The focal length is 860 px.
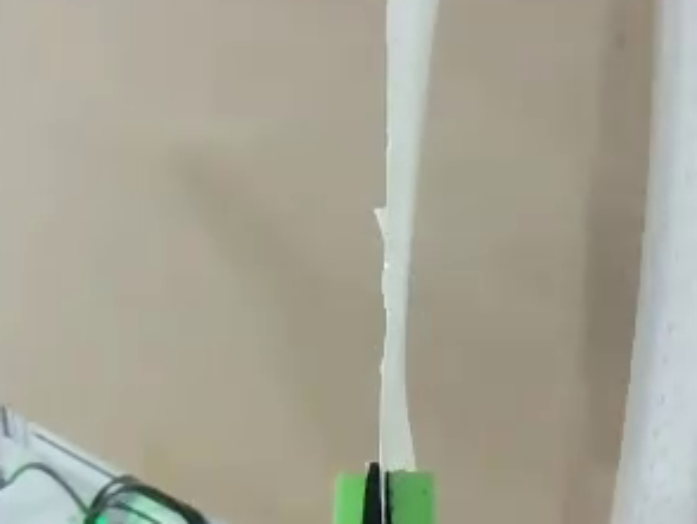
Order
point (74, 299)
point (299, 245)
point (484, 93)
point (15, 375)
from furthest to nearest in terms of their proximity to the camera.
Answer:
point (15, 375)
point (74, 299)
point (299, 245)
point (484, 93)

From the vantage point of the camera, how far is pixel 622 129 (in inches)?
12.44

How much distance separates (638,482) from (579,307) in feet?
0.32

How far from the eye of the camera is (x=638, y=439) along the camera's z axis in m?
0.25

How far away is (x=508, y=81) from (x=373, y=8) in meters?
0.08

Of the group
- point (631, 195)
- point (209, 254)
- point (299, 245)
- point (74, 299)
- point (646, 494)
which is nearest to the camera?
point (646, 494)

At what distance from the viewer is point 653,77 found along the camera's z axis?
0.30 m

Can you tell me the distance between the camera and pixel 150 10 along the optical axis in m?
0.48

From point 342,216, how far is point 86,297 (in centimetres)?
24.7

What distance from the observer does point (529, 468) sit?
371 millimetres

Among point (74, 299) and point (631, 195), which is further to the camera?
point (74, 299)

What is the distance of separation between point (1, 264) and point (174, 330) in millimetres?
227

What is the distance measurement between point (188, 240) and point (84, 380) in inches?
6.99

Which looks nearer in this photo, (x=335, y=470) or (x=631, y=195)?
(x=631, y=195)

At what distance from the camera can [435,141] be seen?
1.221 ft

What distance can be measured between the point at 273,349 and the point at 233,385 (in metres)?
0.04

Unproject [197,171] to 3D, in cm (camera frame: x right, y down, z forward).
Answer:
(-8.5, -5.1, 47.8)

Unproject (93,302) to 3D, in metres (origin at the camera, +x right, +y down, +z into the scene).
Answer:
(-0.174, 0.027, 0.572)

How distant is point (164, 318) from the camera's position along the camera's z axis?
0.52 m

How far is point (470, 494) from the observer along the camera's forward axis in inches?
15.55

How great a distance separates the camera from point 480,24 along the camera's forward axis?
346 millimetres

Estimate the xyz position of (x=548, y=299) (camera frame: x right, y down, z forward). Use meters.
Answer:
(0.083, 0.016, 0.350)

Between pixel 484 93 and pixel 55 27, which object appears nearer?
pixel 484 93
